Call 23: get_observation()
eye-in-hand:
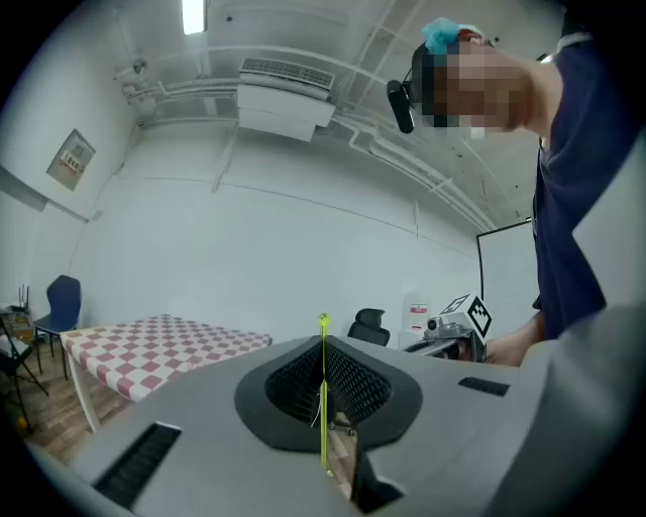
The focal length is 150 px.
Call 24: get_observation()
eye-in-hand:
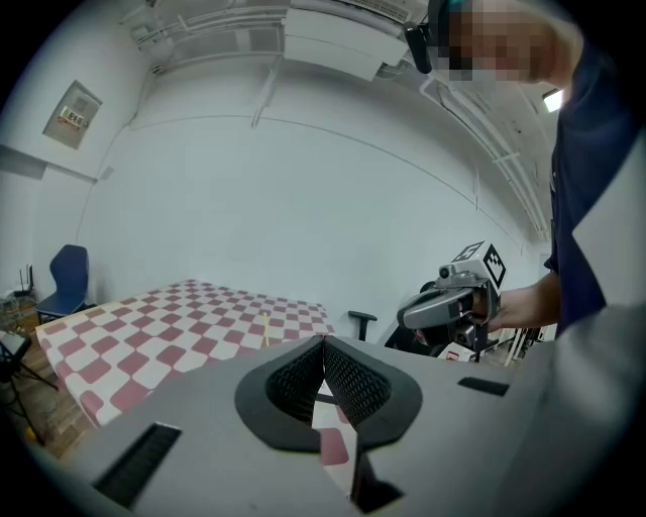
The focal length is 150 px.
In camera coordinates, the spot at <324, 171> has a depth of 105 cm.
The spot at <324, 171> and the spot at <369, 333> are 136 cm apart.
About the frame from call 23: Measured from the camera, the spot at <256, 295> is 126 cm away.
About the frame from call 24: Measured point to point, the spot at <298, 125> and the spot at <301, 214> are 77 cm apart.
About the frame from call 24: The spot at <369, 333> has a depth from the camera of 118 cm.
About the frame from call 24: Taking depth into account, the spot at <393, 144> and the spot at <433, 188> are 58 cm apart.
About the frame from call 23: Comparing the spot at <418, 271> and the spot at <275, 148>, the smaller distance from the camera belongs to the spot at <275, 148>.
